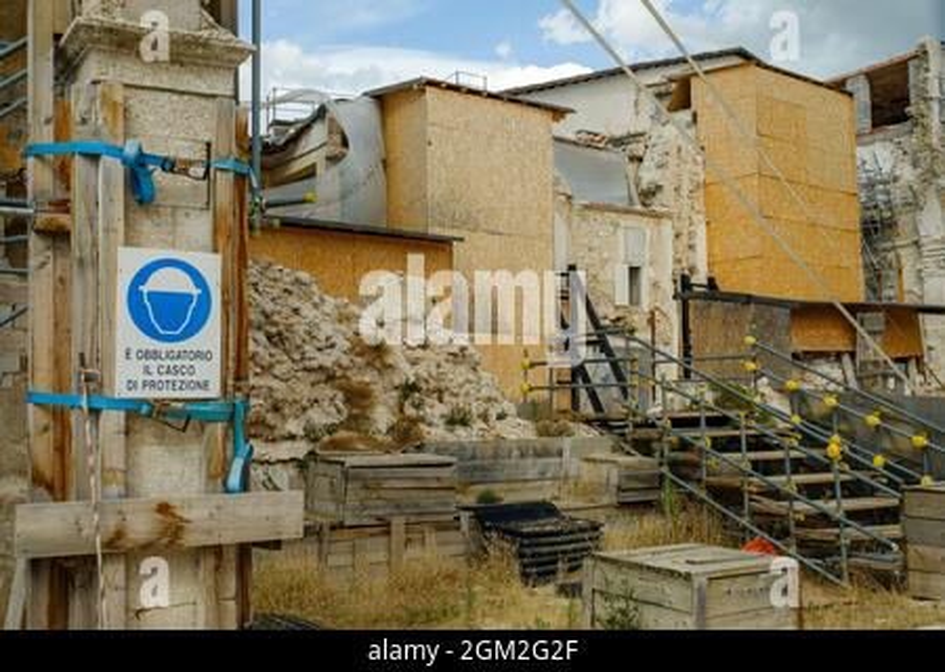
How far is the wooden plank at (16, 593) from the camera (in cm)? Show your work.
Endpoints: (25, 558), (11, 630)
True span: about 32.6 cm
Apparent span = sqrt((25 - 11)^2 + (630 - 558)^2) = 73 px
Focal length: about 950 px
Depth = focal length * true span / apparent span = 950 * 32.6 / 73 = 424.2 cm
